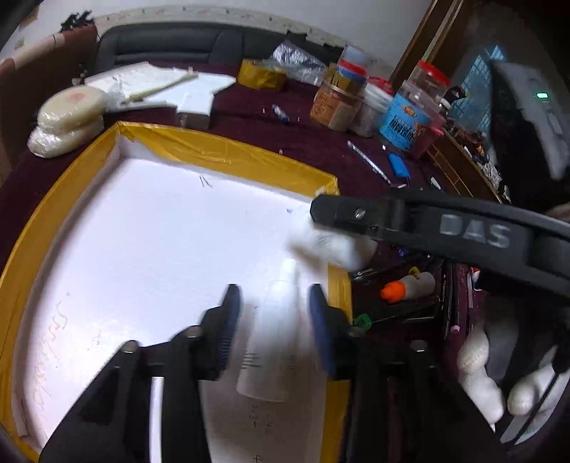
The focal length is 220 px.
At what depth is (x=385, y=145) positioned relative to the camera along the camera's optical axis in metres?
0.408

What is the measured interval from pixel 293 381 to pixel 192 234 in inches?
4.96

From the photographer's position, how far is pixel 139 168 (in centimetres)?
17.7

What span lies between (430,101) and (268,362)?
513 millimetres

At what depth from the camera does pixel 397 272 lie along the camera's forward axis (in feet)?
0.698

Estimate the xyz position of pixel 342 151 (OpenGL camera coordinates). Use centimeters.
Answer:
(11.2, 13.6, -33.0)

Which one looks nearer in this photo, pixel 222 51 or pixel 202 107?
pixel 202 107

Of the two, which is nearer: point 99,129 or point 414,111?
point 99,129

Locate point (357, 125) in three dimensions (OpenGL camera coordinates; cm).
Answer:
(16.9, 21.9, -38.1)

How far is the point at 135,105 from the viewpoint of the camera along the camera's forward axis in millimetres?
239

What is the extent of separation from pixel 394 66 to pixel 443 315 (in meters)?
1.803

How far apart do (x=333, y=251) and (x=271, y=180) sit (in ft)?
0.339

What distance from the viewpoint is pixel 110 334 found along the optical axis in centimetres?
9.8

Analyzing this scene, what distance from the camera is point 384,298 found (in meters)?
0.183

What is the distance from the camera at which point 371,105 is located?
343mm

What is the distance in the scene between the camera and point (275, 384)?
0.093m

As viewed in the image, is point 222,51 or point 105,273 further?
point 222,51

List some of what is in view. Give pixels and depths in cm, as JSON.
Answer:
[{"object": "blurred dropper bottle", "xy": [274, 331], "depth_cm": 11.2}, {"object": "tray", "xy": [228, 157], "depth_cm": 18.8}]
